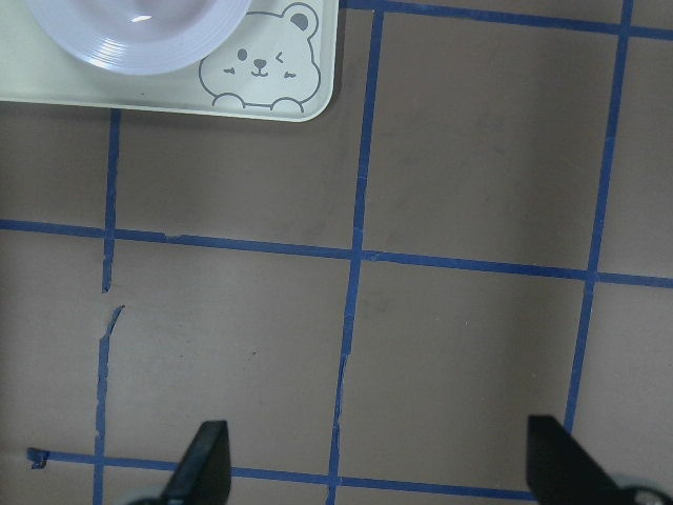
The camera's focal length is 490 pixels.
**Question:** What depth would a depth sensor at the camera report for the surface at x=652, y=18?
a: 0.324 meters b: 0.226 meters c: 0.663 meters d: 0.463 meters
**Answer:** d

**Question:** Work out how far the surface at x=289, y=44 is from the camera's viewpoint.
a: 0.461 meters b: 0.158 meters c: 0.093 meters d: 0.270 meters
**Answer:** a

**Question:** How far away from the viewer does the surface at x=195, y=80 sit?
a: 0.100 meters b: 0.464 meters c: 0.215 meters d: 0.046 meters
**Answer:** b

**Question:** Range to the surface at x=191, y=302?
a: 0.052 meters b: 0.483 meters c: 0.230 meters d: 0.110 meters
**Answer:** b

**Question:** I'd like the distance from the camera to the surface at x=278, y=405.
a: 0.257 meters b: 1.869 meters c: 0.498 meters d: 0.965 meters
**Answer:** c

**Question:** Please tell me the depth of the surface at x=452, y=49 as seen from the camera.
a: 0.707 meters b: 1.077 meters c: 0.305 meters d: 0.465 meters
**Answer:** d

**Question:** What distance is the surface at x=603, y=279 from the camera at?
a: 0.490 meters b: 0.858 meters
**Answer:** a

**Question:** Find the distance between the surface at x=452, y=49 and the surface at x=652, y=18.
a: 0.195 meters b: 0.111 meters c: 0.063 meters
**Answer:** a

